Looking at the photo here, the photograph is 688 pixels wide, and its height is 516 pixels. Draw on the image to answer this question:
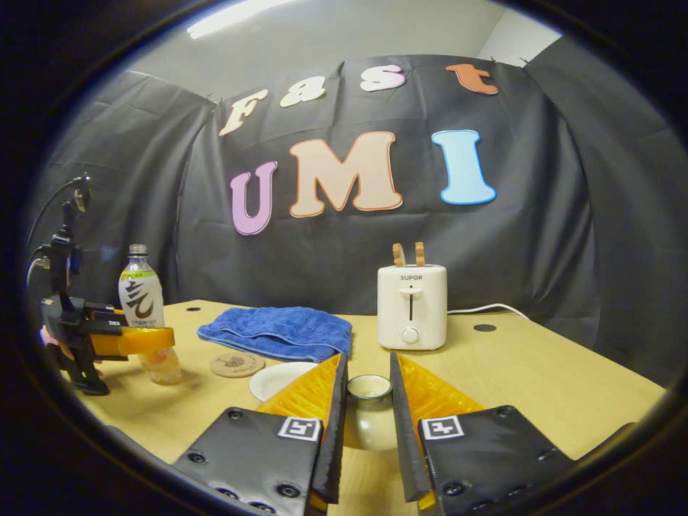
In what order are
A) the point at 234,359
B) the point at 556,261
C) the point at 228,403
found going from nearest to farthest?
the point at 228,403 < the point at 234,359 < the point at 556,261

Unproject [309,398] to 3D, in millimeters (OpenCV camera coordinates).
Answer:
(-18, 74, 88)

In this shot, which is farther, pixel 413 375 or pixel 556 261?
pixel 556 261

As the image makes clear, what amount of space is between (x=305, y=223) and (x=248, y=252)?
0.315 metres

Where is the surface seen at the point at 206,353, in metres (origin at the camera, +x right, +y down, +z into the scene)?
(-0.278, 0.208, 0.359)

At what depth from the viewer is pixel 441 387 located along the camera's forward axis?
0.290ft

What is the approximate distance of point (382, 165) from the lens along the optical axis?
2.445 feet

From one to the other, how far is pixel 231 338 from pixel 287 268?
481mm

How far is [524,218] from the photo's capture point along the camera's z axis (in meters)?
0.586

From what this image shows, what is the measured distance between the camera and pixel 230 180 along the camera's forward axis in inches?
39.04

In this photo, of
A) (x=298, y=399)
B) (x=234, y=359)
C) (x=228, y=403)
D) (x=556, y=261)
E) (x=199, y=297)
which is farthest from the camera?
(x=199, y=297)

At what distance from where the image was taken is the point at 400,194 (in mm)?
742

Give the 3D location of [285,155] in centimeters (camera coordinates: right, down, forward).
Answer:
(-25.3, -47.9, 84.9)

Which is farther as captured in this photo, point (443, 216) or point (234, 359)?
point (443, 216)

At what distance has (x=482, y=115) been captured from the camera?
2.029 feet

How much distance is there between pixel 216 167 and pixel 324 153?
67.7 cm

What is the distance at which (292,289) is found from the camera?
876 millimetres

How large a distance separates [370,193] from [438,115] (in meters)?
0.473

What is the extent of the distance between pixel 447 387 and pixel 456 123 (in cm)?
94.8

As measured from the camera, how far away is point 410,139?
2.350ft

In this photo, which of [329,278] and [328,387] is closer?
[328,387]

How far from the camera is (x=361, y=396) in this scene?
0.110 m

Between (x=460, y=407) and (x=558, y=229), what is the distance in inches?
34.03
